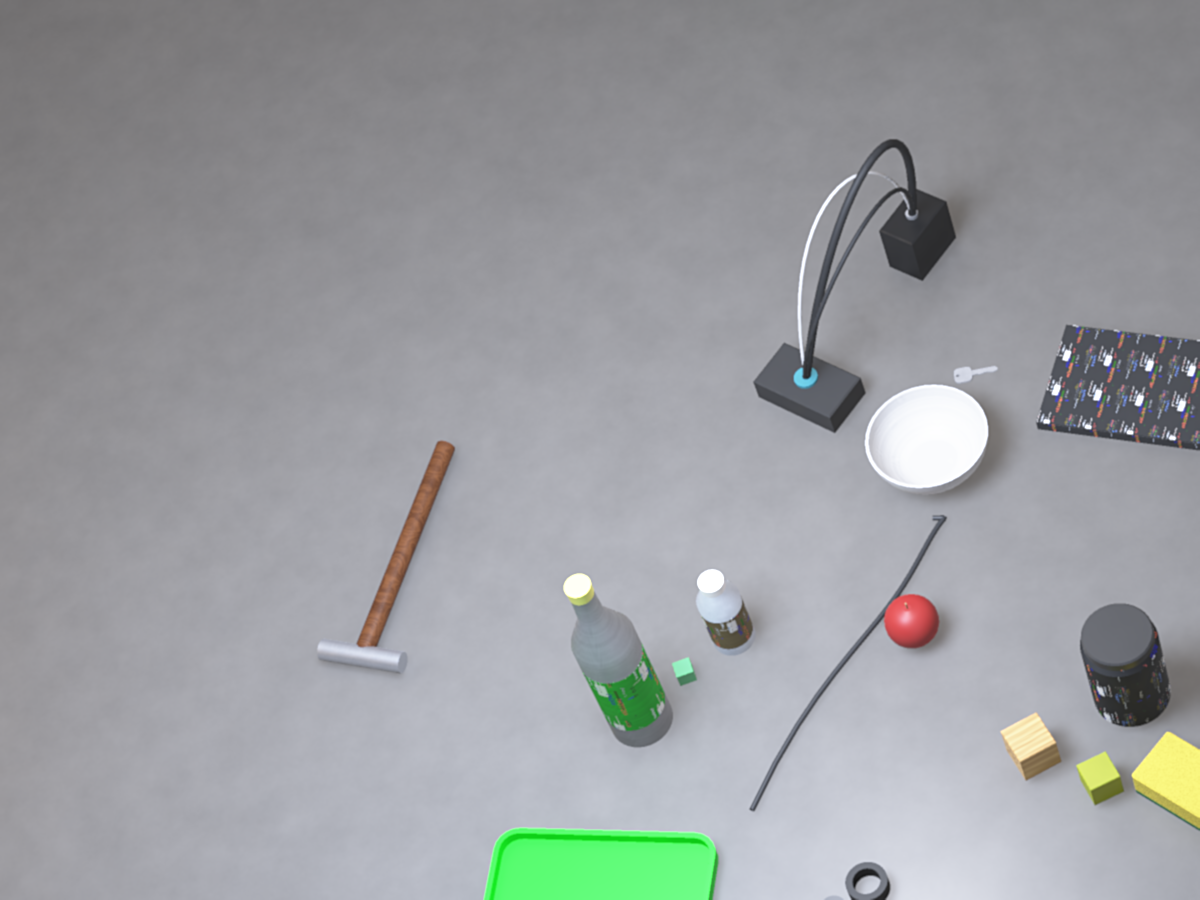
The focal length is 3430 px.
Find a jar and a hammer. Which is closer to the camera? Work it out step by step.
Jar: at (1125, 665), depth: about 378.2 cm
Hammer: at (392, 579), depth: about 423.7 cm
Comparison: 378.2 < 423.7
Answer: jar
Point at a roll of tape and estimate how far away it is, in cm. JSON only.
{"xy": [864, 872], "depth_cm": 386.1}
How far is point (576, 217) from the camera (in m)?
4.523
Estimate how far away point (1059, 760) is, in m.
3.883
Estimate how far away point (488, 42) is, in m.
4.741
